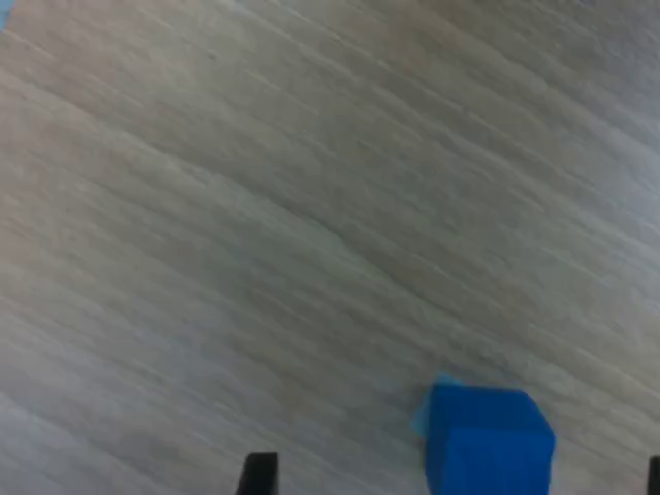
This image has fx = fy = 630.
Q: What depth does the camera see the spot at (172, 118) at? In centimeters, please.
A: 16.1
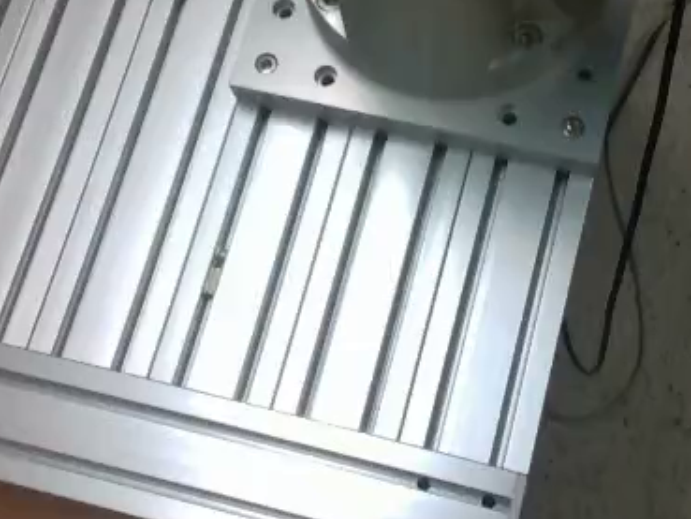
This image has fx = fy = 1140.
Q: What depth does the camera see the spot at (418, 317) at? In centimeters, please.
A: 53.1
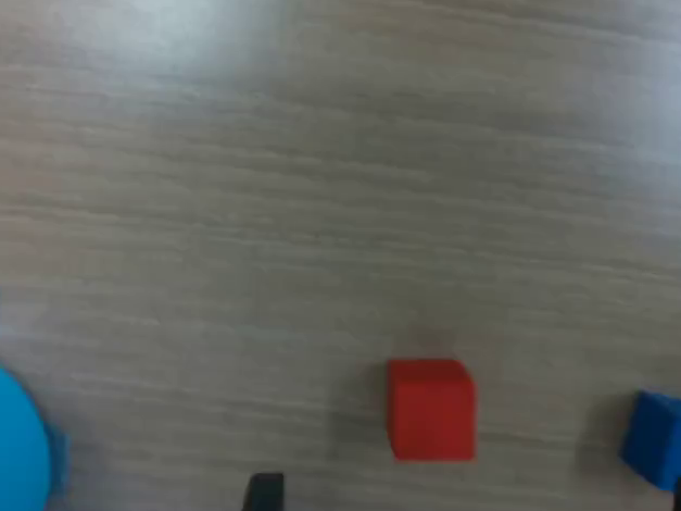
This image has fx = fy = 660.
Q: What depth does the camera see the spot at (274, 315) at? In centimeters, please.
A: 22.8
